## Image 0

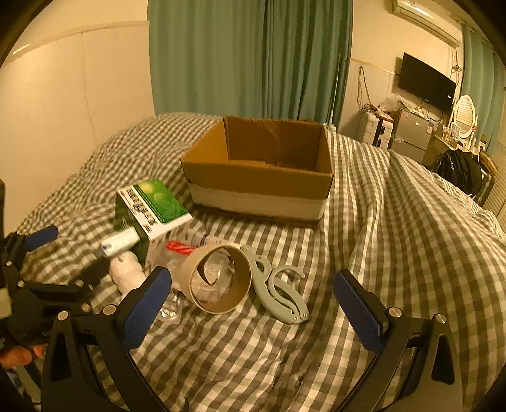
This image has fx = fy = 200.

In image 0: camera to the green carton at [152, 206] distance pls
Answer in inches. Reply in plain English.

9.1 inches, roughly.

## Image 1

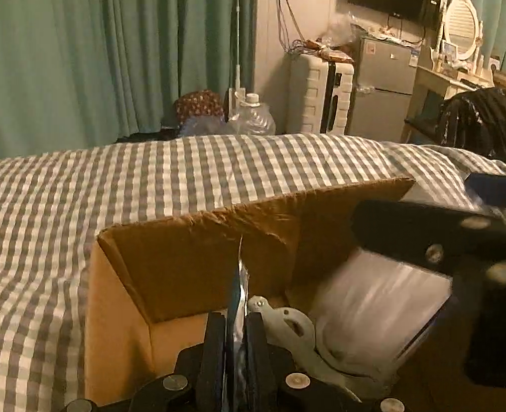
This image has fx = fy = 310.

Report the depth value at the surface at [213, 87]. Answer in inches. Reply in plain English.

The camera is 79.4 inches from the surface at [213, 87].

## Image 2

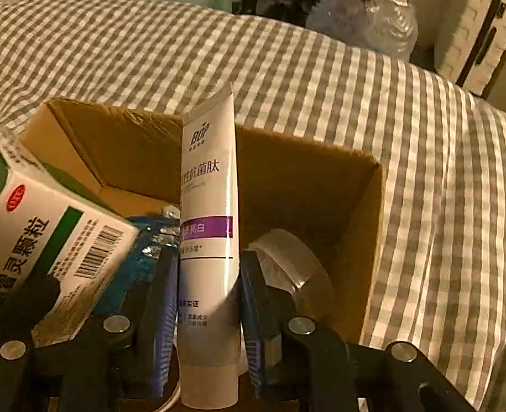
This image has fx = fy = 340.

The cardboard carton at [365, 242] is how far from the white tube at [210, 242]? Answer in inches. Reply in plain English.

They're about 3.7 inches apart.

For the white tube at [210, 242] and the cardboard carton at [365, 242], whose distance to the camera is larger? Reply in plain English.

The more distant is the cardboard carton.

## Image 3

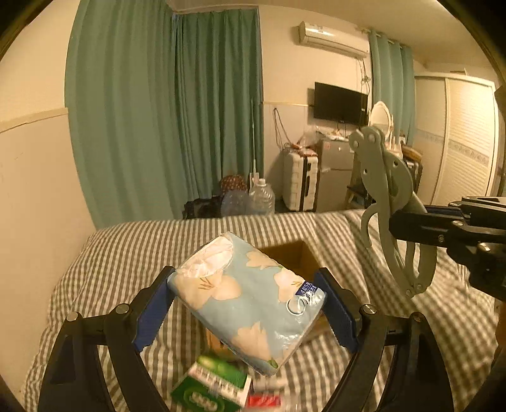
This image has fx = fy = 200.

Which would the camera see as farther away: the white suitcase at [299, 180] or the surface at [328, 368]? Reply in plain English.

The white suitcase at [299, 180] is the farther one.

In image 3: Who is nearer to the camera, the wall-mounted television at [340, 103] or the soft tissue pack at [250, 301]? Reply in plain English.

The soft tissue pack is closer to the camera.

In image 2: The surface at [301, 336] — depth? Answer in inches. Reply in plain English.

3.1 inches from the camera.

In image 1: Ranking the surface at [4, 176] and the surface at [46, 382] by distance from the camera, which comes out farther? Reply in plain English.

Farther: the surface at [4, 176]

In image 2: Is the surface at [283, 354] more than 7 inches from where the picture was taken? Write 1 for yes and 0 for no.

0

